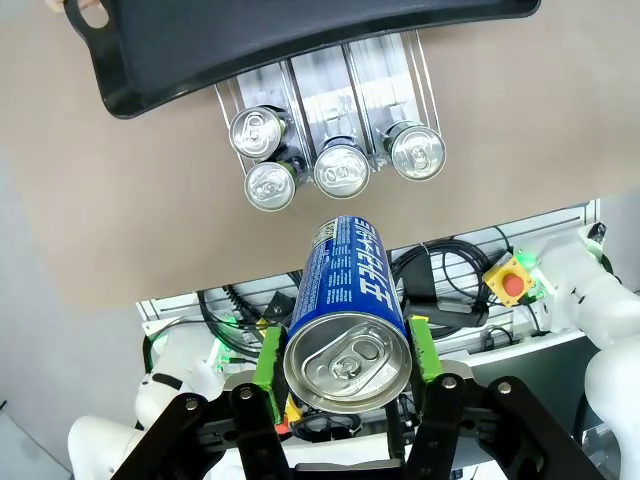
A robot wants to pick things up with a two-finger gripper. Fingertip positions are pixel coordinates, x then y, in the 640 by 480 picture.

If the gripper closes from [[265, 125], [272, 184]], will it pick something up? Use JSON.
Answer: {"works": false, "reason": "too_narrow"}

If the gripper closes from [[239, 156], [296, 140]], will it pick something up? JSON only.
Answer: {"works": true}

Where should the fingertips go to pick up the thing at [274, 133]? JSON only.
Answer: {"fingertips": [[240, 161], [297, 148]]}

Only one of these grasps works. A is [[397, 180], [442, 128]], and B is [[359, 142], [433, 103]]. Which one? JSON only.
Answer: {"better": "A", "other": "slips"}

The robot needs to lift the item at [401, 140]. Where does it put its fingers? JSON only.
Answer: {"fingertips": [[392, 178], [434, 119]]}

